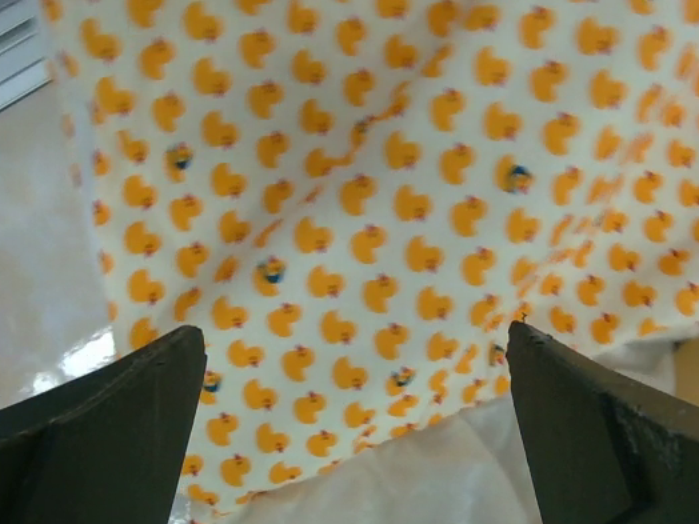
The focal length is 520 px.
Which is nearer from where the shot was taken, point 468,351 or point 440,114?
point 440,114

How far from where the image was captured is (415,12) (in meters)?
0.226

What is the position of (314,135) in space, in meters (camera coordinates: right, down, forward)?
(-0.016, -0.057, 0.234)

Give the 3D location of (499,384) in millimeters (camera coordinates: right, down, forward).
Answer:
(81, 66, 279)

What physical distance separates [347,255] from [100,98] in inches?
4.88

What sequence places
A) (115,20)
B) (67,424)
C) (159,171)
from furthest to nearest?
(159,171) > (115,20) > (67,424)

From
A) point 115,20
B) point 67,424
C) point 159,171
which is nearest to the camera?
point 67,424

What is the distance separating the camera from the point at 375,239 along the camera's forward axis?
0.725ft

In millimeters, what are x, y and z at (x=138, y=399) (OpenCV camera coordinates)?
(-43, 28, 104)

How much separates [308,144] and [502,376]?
0.159 m

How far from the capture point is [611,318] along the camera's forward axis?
270 millimetres

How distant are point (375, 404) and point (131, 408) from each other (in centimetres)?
15.3

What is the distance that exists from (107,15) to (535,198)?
187mm

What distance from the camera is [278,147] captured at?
0.232 m

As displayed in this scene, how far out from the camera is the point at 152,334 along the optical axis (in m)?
0.236

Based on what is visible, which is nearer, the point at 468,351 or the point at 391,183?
the point at 391,183

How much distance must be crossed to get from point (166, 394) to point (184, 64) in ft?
0.500

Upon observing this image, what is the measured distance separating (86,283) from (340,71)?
0.166m

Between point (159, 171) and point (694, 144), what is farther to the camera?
point (694, 144)

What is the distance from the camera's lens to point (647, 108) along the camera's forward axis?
21.8 cm

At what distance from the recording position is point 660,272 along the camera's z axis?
10.34 inches

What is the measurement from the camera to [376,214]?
22.0cm

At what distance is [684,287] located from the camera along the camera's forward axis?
25.7 cm
